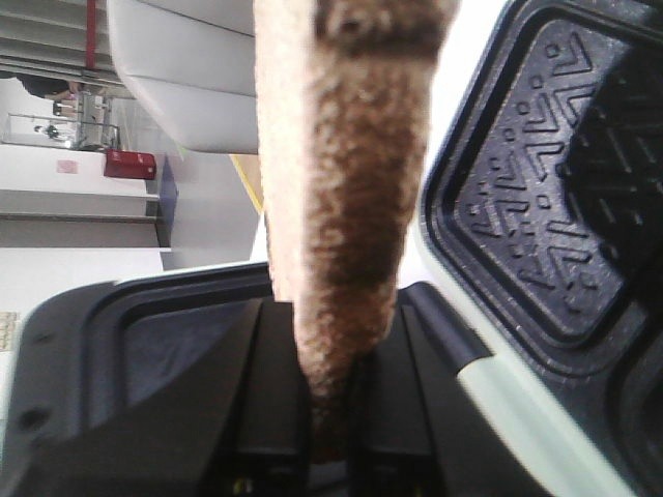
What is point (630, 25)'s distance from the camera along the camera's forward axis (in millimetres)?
179

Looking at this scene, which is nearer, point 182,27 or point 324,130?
point 324,130

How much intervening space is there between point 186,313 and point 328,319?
15.4cm

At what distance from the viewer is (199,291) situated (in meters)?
0.23

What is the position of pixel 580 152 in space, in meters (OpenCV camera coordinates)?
(0.094, -0.028, 0.194)

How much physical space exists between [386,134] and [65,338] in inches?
7.08

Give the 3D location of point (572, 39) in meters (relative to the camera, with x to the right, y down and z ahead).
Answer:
(0.094, -0.074, 0.202)

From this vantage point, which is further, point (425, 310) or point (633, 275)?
point (425, 310)

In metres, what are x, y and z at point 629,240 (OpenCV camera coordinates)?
(0.100, 0.004, 0.174)

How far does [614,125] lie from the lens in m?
0.18

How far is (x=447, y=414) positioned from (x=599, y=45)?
16.7 cm

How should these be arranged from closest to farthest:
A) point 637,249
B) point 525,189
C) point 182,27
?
point 637,249 → point 525,189 → point 182,27

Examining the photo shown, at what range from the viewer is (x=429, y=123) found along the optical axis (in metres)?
0.07

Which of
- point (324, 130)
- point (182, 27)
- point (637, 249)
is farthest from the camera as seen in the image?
point (182, 27)

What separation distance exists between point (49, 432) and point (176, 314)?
0.07 m

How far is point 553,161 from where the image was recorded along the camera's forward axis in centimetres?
20.5

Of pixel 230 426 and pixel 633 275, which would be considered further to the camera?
pixel 633 275

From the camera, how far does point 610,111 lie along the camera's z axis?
0.18 meters

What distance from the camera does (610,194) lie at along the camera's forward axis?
182 millimetres

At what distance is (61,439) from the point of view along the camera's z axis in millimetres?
168

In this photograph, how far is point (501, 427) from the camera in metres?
0.19

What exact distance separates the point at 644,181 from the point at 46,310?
8.96 inches
